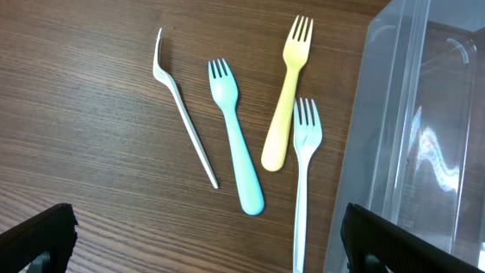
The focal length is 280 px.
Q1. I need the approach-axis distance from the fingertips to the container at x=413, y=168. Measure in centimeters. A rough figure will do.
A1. 15

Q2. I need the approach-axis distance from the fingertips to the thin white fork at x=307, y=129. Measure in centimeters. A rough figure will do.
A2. 16

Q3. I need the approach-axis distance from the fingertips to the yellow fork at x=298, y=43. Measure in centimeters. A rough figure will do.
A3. 22

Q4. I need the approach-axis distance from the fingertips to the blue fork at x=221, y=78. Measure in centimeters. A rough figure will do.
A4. 19

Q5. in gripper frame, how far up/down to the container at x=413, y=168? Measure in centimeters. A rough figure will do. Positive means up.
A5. -9

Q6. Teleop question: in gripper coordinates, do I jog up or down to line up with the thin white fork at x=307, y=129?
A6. down

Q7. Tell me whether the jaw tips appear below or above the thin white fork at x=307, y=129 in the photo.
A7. Below.

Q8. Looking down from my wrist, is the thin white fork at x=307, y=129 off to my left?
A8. No.

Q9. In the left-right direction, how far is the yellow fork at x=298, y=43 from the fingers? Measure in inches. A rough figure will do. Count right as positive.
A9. +4

